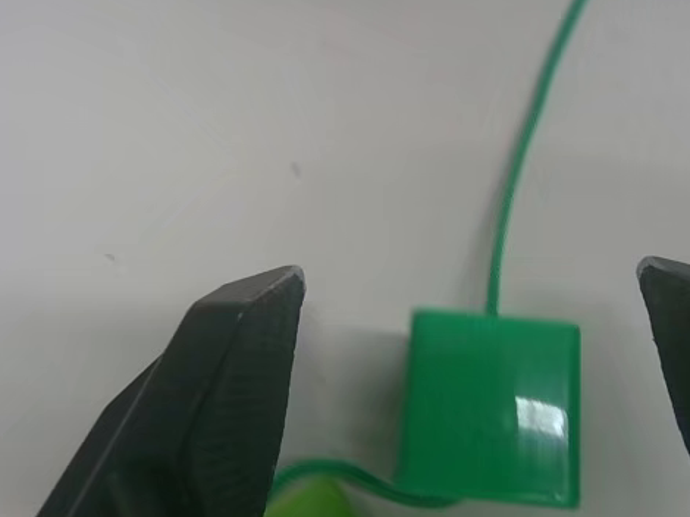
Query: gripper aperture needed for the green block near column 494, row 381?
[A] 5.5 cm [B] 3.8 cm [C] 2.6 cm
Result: C
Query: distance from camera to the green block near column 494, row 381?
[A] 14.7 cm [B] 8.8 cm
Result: B
